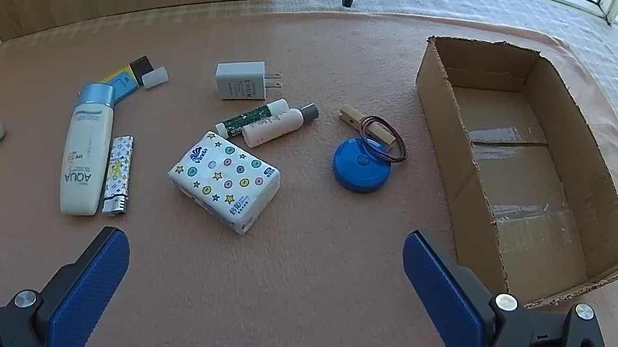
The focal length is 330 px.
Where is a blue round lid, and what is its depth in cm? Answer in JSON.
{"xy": [361, 164], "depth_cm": 26.2}
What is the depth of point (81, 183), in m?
0.257
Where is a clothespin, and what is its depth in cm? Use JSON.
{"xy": [365, 126], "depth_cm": 28.4}
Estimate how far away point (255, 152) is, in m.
0.293
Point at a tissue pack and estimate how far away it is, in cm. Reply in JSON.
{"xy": [223, 179], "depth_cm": 24.5}
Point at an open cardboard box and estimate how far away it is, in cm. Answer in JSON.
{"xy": [522, 161], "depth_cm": 25.7}
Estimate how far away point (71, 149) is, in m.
0.272
